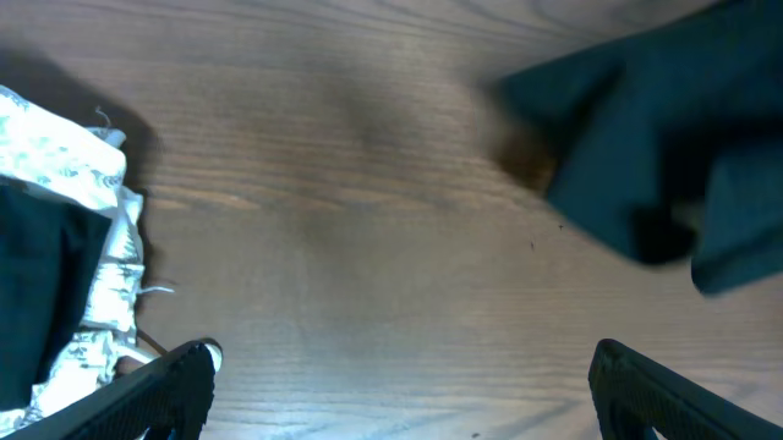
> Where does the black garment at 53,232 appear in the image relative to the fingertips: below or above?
Above.
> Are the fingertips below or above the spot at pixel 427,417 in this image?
Above.
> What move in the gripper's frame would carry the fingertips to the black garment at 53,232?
208 mm left, then 40 mm down, then 141 mm forward.
